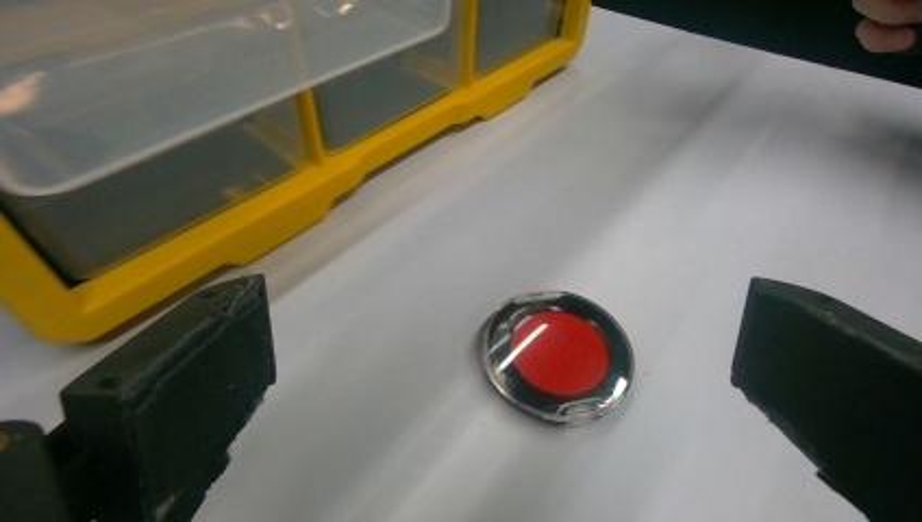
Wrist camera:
### 7 cm of clearance, enough for the round red disc? Reply YES or NO.
YES

### What's the camera's distance to the round red disc, in cm? Answer in a sentence.
Seen from the camera, the round red disc lies at a depth of 19.6 cm.

